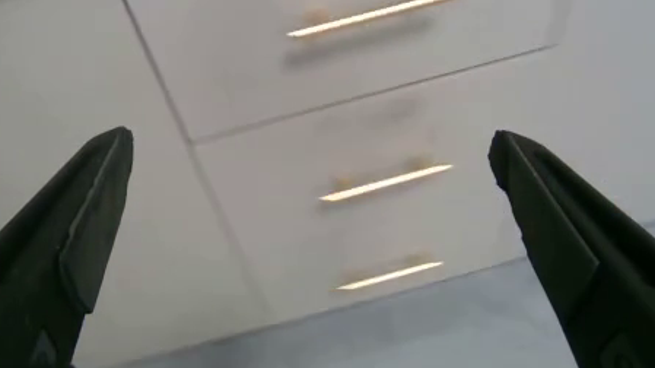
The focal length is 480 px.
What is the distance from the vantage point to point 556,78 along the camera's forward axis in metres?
0.56

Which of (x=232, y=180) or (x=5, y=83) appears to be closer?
(x=5, y=83)

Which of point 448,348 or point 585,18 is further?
point 448,348

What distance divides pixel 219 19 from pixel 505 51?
30.1cm

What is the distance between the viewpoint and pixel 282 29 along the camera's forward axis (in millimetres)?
412

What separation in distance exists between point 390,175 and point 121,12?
14.37 inches

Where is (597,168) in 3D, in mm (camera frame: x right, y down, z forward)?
(386, -24, 728)

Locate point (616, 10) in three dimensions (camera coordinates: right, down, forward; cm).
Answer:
(29.8, -18.0, 51.3)

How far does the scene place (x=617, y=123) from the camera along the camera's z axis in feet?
2.17

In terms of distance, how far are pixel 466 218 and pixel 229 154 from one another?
15.14 inches

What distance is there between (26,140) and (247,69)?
215mm

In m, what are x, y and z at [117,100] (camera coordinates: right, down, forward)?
(-0.191, -0.076, 0.411)

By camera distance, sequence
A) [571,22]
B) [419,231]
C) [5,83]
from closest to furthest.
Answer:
1. [5,83]
2. [571,22]
3. [419,231]

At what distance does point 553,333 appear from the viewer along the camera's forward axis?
0.87 metres

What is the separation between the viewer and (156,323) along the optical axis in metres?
0.69

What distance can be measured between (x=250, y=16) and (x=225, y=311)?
46.8 centimetres

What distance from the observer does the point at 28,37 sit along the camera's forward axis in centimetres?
34.8

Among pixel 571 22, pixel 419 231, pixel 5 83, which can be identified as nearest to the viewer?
pixel 5 83

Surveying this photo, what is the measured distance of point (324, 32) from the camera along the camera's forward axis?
16.82 inches

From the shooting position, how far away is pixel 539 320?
88.3 centimetres

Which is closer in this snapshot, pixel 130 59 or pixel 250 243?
pixel 130 59

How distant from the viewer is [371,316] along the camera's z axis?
0.93 metres

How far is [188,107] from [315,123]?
0.442 ft
